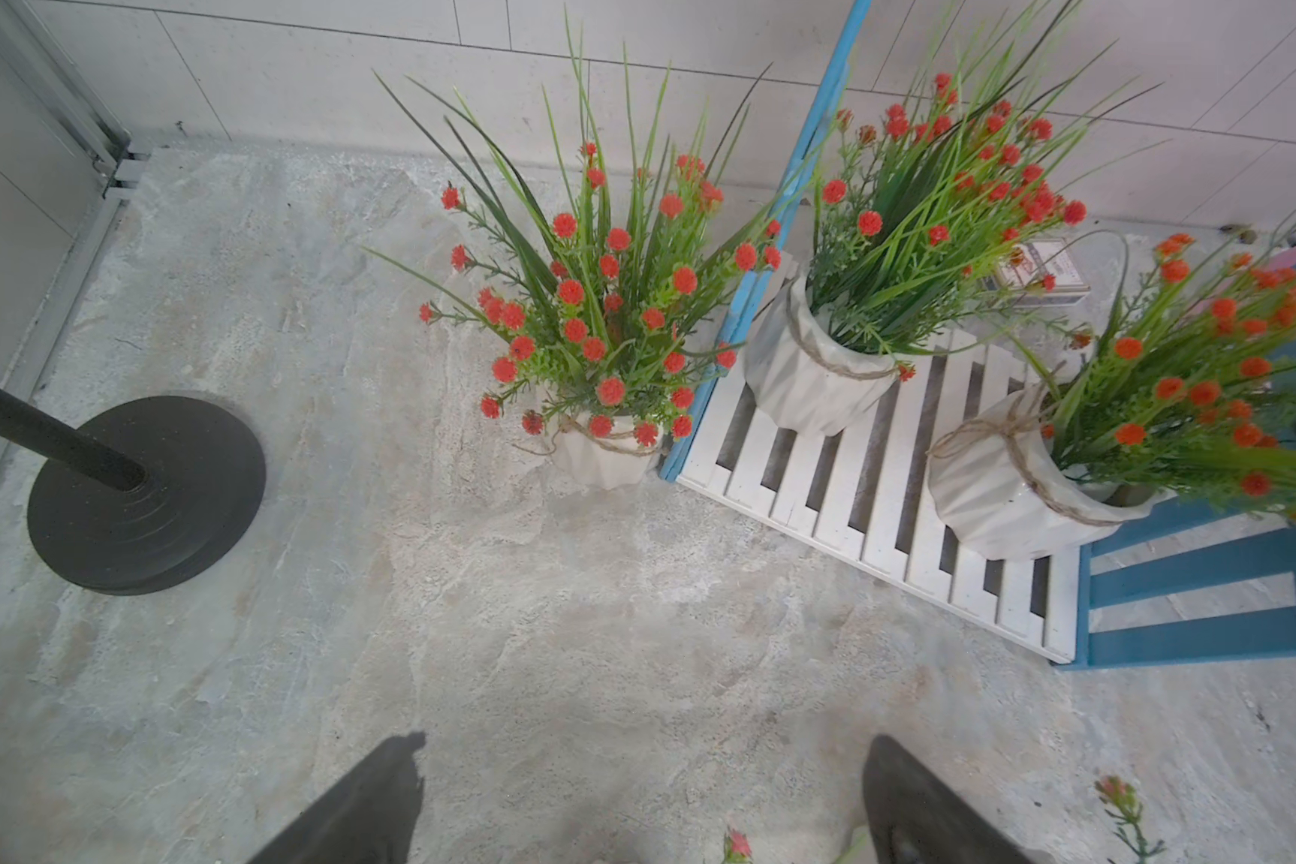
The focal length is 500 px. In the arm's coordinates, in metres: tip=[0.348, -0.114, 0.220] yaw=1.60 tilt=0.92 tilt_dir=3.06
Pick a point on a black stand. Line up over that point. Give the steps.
Black stand: at (149, 486)
Spot straight below the gripper: (595, 723)
Gap right in the image ≈ -0.259 m
Gap up in the image ≈ 0.117 m
Image right, in the arm's axes = (cos(yaw), sin(yaw)) = (cos(1.60), sin(1.60)) = (-0.029, 1.000)
Image up, in the arm's axes = (-sin(yaw), cos(yaw)) = (-1.000, -0.029)
Move = gap right * image right + gap up * image up = -0.259 * (-0.029, 1.000) + 0.117 * (-1.000, -0.029) = (-0.109, -0.262) m
New position = tip + move = (0.348, -0.114) + (-0.109, -0.262) = (0.239, -0.376) m
Distance to move = sqrt((-0.109)^2 + (-0.262)^2) = 0.284 m
Lined up before moving (within 0.02 m)? 0.284 >= 0.02, so no
